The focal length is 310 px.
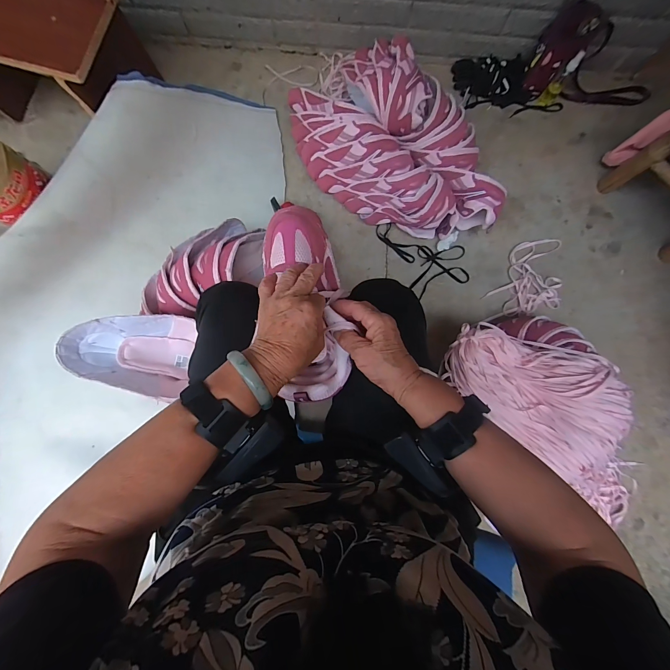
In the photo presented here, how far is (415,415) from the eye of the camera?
31.6 centimetres

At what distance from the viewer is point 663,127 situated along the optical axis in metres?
0.665

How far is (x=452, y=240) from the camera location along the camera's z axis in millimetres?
849

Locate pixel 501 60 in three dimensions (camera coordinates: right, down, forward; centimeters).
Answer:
(45.3, -74.5, 85.1)

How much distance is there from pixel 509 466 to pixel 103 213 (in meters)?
0.960

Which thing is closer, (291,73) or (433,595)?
(433,595)

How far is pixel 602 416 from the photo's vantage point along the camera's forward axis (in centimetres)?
61.5

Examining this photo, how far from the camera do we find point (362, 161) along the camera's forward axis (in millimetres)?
750

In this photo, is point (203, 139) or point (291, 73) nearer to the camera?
point (203, 139)

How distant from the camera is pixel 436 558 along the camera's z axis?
0.798 feet

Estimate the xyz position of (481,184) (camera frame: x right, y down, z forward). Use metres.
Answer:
(0.343, -0.352, 0.735)

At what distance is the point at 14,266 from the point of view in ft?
2.337

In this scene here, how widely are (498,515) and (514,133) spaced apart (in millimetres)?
1009

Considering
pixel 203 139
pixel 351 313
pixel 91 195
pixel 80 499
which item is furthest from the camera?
pixel 203 139

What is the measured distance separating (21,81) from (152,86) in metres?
0.473

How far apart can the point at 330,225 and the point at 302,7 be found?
1.749 ft

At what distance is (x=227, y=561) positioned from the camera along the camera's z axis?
0.738 ft

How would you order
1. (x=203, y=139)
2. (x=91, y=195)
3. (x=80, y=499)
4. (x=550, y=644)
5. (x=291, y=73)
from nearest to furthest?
1. (x=550, y=644)
2. (x=80, y=499)
3. (x=91, y=195)
4. (x=203, y=139)
5. (x=291, y=73)

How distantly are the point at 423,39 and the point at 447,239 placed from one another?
1.735 ft

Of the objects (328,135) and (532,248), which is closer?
(328,135)

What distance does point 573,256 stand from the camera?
0.865m

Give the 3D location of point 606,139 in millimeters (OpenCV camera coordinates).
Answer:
(749, -541, 867)

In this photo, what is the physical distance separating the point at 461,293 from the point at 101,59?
1.015 meters
